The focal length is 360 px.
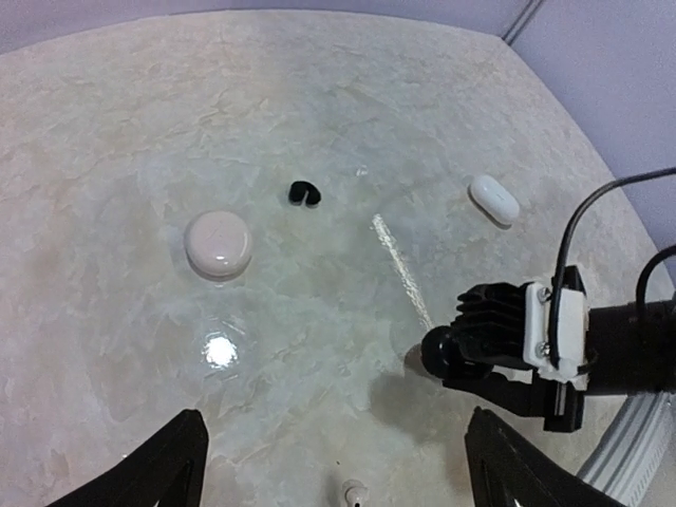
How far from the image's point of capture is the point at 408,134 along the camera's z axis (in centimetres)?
39.5

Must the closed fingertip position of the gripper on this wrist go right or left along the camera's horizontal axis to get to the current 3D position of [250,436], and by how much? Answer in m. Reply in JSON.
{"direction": "left", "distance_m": 0.056}

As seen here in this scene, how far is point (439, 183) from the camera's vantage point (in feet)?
1.23

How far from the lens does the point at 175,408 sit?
0.20m

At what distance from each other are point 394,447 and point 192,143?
303 millimetres

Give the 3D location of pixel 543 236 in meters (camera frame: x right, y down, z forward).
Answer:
(0.261, -0.016, 0.399)

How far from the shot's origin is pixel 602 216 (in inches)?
19.27

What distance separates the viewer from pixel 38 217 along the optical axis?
8.71 inches

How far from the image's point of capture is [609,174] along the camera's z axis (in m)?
0.58

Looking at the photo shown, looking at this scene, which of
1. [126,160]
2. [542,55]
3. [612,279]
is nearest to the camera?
[126,160]

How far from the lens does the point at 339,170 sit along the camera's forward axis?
334mm

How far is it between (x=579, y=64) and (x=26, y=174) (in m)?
0.98

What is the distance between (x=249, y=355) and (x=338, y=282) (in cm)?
9.0

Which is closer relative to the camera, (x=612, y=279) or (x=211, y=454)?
(x=211, y=454)

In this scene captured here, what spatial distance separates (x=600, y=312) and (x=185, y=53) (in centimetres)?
45.7

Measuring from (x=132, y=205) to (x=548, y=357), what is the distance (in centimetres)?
29.4

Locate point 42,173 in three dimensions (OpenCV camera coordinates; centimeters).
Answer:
(-25.3, -6.5, 23.6)

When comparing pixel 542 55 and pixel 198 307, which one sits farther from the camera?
pixel 542 55

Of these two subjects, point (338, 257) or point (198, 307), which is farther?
point (338, 257)

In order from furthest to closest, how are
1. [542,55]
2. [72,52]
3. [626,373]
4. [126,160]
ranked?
[542,55]
[72,52]
[126,160]
[626,373]

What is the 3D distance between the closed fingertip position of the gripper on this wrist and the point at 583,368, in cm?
13.8

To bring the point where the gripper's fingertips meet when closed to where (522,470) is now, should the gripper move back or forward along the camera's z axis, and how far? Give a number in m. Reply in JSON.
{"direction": "back", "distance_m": 0.023}

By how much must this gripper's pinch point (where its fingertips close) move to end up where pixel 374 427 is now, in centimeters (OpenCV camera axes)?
(2.8, 7.7, 14.6)

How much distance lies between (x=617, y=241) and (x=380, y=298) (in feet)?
1.57

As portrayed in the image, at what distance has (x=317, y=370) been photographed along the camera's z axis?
246mm

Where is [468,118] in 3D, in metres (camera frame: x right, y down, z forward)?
(0.186, -0.182, 0.458)

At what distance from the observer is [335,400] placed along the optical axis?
240mm
